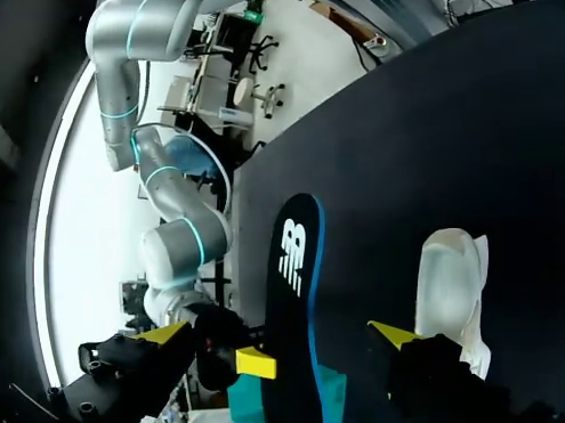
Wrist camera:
The estimated depth of pixel x=287, y=190 from the camera is seventy centimetres.
Out of pixel x=364, y=357 and pixel x=261, y=200, closest to the camera is pixel x=364, y=357.
In this image, the depth of pixel x=190, y=50 is roughly two hundred sixty-two centimetres.
The z-distance from the camera to pixel x=123, y=221 is two hundred fifty-five centimetres.
Looking through the camera, pixel x=185, y=253 is about thirty-nine centimetres away.
The range from the camera to pixel x=282, y=75 is two hundred forty-five centimetres.
In the real scene, pixel x=190, y=50 and pixel x=364, y=357 are separated by three hundred sixty-seven centimetres, point to point.
The segment joining pixel x=123, y=221 and pixel x=287, y=190 has a length of two hundred seventy-two centimetres.
